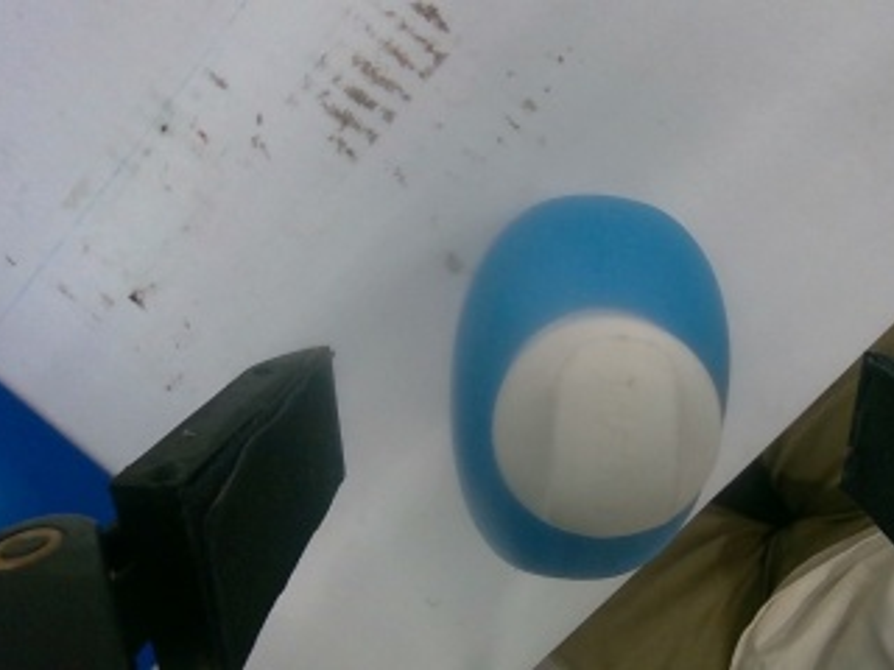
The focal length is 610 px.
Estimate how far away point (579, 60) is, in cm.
25.4
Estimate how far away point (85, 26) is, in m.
0.253
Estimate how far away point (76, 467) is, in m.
0.273
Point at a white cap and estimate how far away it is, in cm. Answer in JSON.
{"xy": [607, 411], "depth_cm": 7.7}
